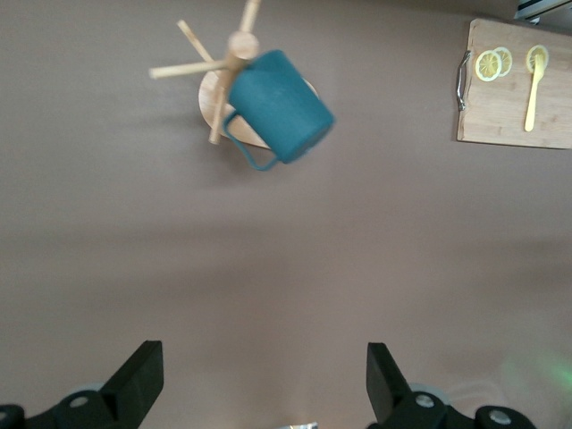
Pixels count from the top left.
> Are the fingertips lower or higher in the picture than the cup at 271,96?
lower
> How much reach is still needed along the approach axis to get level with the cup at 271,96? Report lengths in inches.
8.0 in
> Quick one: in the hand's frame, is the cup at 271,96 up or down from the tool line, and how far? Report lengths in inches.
6.7 in up
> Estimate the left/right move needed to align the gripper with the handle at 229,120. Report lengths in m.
0.068 m to the left
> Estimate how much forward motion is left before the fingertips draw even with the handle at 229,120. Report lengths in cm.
30.2 cm
